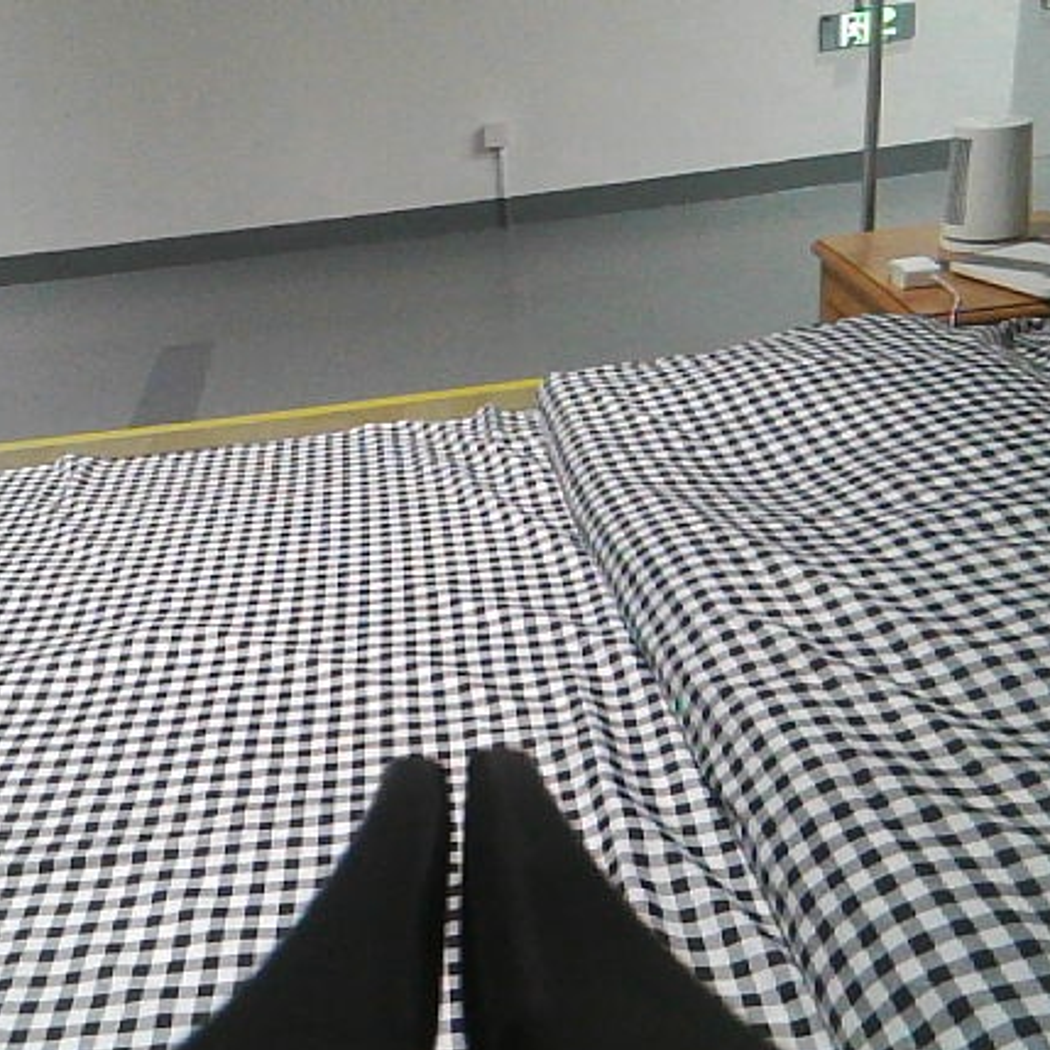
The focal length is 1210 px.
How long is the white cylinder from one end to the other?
I'd put the white cylinder at 0.6 ft.
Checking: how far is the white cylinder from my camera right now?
The camera is 6.0 ft from the white cylinder.
